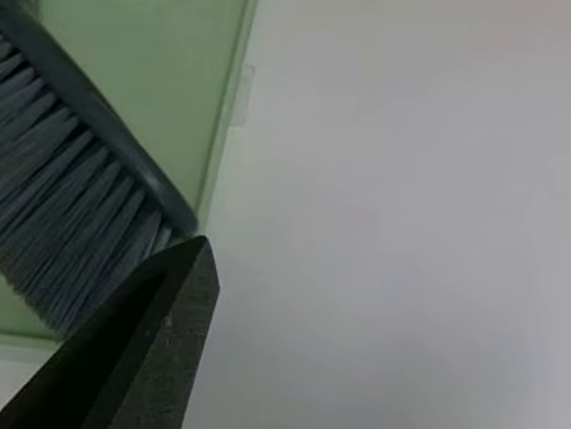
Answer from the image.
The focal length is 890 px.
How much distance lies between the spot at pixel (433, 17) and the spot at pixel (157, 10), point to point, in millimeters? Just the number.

122

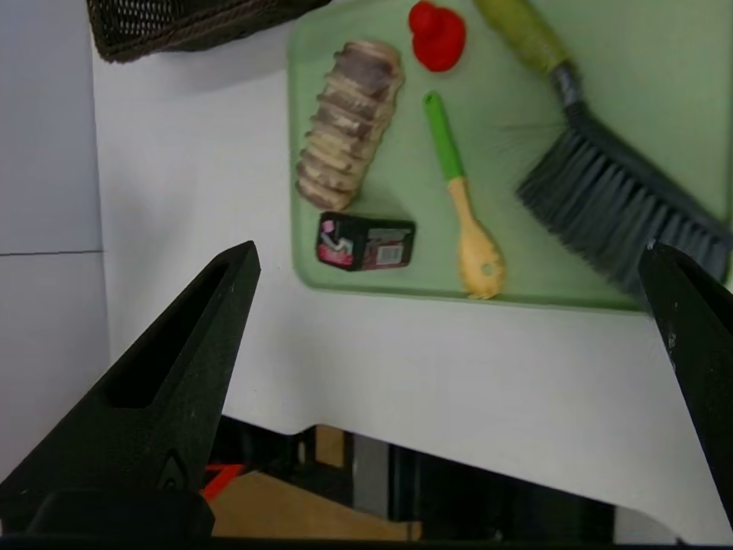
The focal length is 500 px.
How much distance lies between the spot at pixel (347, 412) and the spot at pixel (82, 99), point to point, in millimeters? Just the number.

616

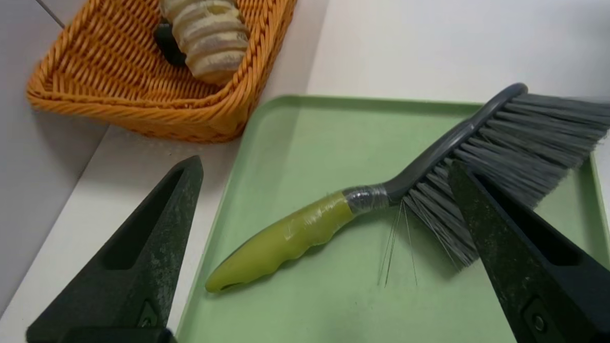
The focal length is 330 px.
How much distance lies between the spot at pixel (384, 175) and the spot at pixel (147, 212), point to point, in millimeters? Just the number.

207

